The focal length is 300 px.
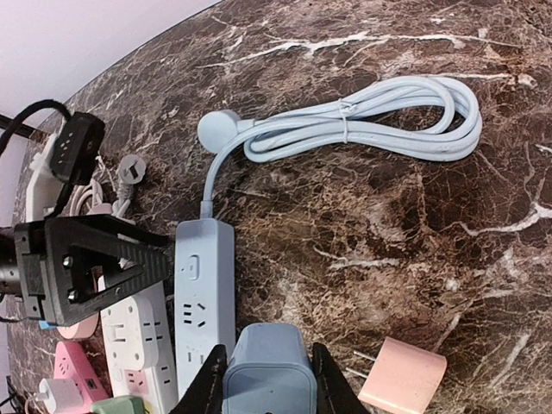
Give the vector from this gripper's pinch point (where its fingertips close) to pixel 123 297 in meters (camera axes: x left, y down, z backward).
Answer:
(0.090, 0.004, -0.069)

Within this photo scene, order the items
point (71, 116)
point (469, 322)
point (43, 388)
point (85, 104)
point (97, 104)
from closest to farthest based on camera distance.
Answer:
point (469, 322) < point (71, 116) < point (43, 388) < point (97, 104) < point (85, 104)

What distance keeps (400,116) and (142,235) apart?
0.224 m

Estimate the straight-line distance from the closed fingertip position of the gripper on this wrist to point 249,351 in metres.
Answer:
0.014

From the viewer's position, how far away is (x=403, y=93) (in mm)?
175

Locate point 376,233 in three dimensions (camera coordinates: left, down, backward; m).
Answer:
(-0.073, 0.017, -0.189)

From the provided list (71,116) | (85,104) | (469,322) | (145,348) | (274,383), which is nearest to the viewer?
(274,383)

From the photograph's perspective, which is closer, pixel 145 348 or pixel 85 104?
pixel 145 348

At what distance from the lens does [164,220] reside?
11.18 inches

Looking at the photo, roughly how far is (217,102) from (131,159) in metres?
0.114

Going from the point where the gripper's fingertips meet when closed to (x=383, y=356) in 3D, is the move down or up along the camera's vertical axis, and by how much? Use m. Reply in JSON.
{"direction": "down", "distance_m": 0.033}

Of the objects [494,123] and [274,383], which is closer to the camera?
[274,383]

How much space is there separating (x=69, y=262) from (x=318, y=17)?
29.8 cm

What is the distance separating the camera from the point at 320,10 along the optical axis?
252mm

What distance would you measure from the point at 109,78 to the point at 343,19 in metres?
0.405

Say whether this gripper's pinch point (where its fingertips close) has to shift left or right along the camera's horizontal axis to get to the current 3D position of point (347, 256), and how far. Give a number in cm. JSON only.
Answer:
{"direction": "right", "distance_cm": 5.4}

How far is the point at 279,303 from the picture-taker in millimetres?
211

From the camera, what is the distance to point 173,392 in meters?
0.223

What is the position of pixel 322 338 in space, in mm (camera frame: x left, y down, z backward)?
(-38, 91, -190)

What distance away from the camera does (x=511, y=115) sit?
0.511 feet

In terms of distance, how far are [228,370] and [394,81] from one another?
0.188 metres

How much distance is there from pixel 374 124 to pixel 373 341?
0.145 meters

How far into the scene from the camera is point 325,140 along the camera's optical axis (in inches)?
7.77

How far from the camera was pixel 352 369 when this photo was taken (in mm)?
175

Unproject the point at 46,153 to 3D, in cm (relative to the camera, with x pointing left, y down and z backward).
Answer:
(15.6, -3.8, -16.5)

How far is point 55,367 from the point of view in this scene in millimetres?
289

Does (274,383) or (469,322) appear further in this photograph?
(469,322)
